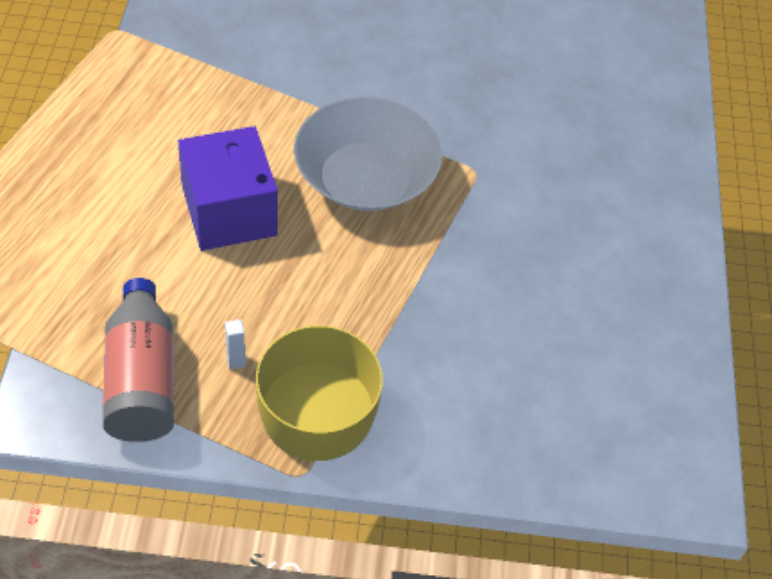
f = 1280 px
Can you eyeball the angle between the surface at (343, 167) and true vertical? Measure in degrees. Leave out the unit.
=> 90
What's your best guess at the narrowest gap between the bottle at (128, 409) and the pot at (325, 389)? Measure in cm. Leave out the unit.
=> 7.1
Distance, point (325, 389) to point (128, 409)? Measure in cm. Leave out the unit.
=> 18.1
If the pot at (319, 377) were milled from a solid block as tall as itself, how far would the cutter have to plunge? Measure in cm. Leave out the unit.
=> 5.3
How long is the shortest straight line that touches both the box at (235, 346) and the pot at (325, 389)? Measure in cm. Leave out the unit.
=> 2.6
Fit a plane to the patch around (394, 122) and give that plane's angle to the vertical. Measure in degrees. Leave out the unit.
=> 36
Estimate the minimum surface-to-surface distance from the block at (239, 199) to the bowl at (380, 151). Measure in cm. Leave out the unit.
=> 3.1
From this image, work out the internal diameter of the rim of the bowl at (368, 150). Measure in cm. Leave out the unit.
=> 14.3
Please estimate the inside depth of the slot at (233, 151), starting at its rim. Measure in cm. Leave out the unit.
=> 0.3
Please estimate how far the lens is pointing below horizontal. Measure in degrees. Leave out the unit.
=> 54
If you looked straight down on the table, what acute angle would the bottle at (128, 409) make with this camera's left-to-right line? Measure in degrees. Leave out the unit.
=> 84
